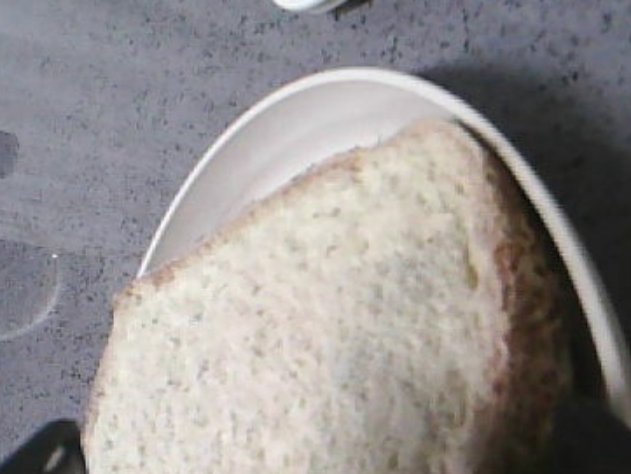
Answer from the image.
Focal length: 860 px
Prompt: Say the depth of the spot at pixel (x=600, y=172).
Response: about 17.3 cm

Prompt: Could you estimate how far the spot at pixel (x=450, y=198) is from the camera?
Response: about 15.4 cm

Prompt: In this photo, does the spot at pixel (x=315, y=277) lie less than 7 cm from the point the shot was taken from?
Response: no

